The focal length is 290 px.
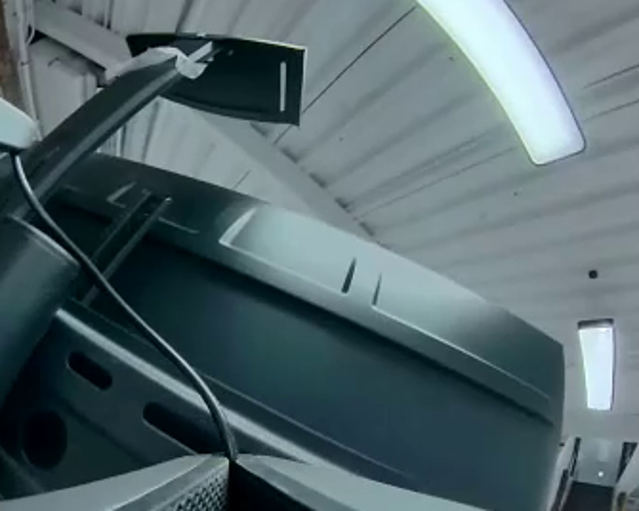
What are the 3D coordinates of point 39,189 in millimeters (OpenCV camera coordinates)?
(-188, -56, 141)

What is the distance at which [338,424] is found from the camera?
19.2cm

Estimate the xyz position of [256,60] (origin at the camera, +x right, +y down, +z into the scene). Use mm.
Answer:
(-61, -232, 310)

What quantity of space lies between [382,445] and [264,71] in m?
0.398

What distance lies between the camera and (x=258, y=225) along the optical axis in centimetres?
30.4

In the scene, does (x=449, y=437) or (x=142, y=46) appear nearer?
(x=449, y=437)

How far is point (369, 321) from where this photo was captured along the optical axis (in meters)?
0.251

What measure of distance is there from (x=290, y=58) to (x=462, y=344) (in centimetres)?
34.5

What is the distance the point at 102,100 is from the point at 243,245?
7.63 inches

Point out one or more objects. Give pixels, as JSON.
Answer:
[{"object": "cable", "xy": [159, 344]}]

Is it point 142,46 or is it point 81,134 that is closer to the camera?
point 81,134

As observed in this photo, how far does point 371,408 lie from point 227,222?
22.3 cm

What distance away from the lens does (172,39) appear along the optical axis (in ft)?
0.967

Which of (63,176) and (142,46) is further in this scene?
(142,46)

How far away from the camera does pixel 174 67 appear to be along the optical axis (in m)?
0.237

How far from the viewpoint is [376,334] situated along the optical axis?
245 mm

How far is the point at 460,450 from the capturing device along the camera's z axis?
203 mm

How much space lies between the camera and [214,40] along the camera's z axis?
0.288 metres
